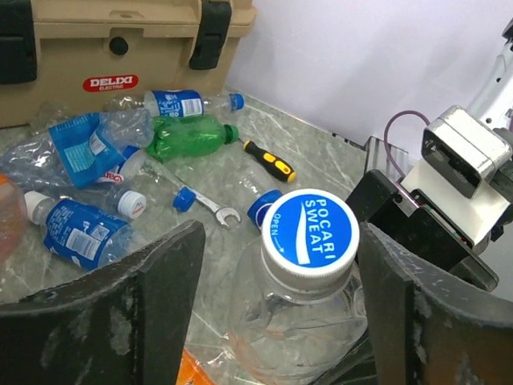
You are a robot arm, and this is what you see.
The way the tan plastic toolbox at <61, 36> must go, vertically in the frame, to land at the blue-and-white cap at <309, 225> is down.
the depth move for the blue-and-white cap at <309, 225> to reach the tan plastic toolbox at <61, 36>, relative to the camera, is farther
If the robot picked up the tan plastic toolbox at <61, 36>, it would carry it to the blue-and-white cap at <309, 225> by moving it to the right in the frame.
